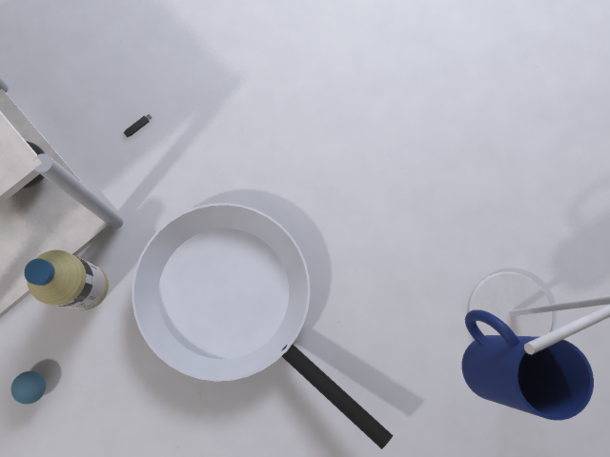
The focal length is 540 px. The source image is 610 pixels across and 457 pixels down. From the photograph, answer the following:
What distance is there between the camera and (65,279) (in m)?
0.628

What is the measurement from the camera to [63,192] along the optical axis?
0.768 meters

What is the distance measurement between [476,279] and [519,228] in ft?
0.339

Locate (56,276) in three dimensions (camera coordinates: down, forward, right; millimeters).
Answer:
(56, 618, -291)

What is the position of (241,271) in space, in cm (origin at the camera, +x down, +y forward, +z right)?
(6.2, 76.9, -9.1)

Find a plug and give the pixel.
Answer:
(137, 126)

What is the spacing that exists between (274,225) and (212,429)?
291 millimetres

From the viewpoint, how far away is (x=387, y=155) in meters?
0.824

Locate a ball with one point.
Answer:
[28,387]

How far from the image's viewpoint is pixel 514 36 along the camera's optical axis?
87.9 cm

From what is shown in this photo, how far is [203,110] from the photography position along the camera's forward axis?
0.822 meters

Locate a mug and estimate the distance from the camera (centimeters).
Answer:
[539,373], 52.8 centimeters

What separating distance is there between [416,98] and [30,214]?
1.978 ft

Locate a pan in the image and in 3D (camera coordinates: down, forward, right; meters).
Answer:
(231, 301), at (0.103, 0.759, -0.105)

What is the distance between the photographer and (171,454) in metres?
0.715

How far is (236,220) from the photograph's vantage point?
0.768 metres

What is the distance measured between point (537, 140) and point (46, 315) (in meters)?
0.768

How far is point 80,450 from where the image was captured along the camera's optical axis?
0.709 meters
